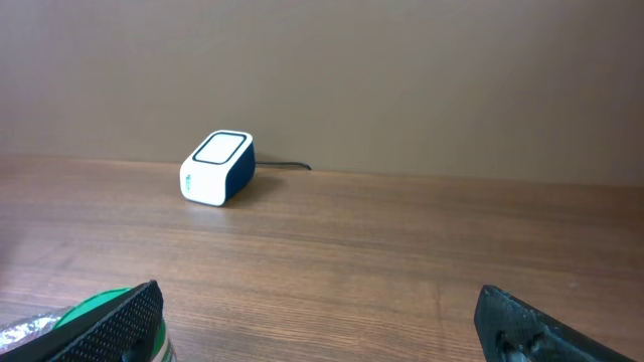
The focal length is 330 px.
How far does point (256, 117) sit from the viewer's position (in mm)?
621

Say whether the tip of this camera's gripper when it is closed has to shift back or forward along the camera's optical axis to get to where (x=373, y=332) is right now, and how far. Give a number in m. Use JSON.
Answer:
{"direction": "forward", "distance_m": 0.208}

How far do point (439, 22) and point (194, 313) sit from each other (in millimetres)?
519

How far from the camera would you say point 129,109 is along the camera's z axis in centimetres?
65.6

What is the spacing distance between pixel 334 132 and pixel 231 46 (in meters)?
0.235

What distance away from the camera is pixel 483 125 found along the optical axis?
56.0cm

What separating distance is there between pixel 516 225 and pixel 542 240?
1.55 inches

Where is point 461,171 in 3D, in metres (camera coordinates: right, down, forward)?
(0.263, -0.015, 0.603)

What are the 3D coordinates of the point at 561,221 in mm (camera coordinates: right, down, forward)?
(352, 61, 468)

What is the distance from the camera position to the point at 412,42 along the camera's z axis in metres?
0.520

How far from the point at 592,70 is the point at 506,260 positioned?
346 mm

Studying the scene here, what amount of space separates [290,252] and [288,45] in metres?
0.349

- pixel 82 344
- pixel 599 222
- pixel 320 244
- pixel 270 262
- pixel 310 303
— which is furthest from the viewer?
pixel 599 222

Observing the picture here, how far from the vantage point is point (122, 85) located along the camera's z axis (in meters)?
0.634

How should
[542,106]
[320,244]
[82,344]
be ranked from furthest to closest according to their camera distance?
1. [542,106]
2. [320,244]
3. [82,344]

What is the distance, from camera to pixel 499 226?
0.460 metres

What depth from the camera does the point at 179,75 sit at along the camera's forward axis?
60.7cm

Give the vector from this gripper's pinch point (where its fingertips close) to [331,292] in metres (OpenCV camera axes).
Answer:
(0.014, 0.086, 0.256)

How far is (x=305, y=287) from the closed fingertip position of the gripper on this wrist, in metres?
0.276

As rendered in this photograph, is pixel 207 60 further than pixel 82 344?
Yes

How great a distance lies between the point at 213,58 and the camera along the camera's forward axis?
58.2cm

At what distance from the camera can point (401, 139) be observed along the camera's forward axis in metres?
0.595

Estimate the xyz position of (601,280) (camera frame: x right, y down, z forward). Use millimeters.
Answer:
(316, 112, 362)

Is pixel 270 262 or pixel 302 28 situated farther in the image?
pixel 302 28

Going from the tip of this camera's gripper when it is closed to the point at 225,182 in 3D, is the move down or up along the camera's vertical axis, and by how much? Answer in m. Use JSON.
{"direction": "up", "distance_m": 0.031}

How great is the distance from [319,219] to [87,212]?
0.369 metres
